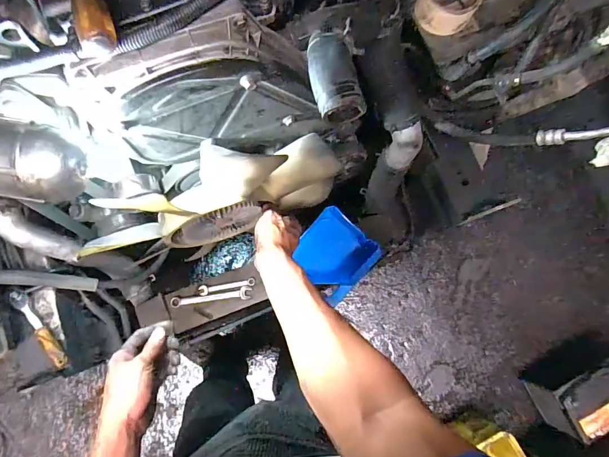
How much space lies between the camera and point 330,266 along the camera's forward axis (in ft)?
2.739

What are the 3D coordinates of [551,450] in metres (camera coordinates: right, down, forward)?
(0.824, 0.741, 1.344)

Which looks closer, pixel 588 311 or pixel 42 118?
pixel 42 118

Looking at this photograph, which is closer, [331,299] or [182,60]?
[182,60]

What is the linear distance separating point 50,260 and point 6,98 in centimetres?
47.8

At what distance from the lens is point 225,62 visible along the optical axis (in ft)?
1.255

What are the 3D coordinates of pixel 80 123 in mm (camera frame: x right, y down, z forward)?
(-291, -137, 473)

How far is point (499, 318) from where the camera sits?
1.431m

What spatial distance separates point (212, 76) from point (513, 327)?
1428mm

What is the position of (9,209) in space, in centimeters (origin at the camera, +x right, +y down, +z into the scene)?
(-52.4, -3.4, 64.3)

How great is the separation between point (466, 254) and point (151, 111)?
1308 mm

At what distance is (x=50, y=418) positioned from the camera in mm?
1199

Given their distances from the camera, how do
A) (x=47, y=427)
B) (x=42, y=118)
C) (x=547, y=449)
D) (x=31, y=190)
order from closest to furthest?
(x=31, y=190) → (x=42, y=118) → (x=47, y=427) → (x=547, y=449)

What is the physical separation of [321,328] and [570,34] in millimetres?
728

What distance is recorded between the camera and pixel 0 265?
0.730 metres

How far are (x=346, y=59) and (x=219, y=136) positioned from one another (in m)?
0.205

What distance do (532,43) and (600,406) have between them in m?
1.190

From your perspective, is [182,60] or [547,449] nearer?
[182,60]

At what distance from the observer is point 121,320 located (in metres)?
0.884

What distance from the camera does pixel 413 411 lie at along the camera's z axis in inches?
13.40

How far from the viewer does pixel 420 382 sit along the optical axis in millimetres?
1370

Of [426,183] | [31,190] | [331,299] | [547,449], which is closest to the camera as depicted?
[31,190]

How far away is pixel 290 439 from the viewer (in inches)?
17.14
